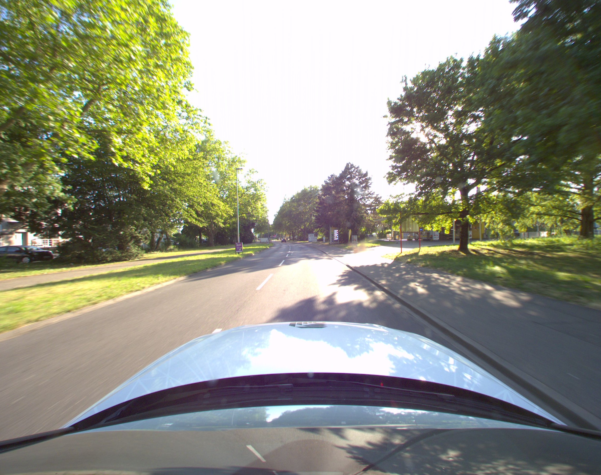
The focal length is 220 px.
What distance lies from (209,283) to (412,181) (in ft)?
38.3

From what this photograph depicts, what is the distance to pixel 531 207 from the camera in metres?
18.6

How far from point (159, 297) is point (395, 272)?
8.06 m

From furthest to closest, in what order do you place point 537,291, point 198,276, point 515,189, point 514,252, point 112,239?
point 112,239
point 514,252
point 515,189
point 198,276
point 537,291

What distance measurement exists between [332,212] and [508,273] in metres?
30.3

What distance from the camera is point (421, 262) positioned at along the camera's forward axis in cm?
1088

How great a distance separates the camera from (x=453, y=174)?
11991 millimetres

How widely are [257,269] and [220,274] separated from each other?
5.90ft

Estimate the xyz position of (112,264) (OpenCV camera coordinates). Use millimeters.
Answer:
(-12822, 1831, 15019)

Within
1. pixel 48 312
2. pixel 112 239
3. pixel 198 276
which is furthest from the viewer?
pixel 112 239

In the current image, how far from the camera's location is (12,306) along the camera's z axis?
4.93m

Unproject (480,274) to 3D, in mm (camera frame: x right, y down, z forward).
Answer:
(5684, 1213, 7280)

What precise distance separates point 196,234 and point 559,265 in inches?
1965

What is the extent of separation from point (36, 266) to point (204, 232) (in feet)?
94.0

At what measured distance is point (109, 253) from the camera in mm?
17631

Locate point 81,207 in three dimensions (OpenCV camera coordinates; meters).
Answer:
(-17.73, -2.28, 17.85)

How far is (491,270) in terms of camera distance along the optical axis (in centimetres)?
731

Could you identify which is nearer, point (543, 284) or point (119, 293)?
point (543, 284)

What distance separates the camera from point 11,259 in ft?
45.9

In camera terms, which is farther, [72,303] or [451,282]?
[451,282]

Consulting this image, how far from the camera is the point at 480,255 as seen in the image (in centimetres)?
1132

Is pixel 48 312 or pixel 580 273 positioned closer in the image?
pixel 48 312

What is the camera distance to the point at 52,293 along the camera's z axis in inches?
243
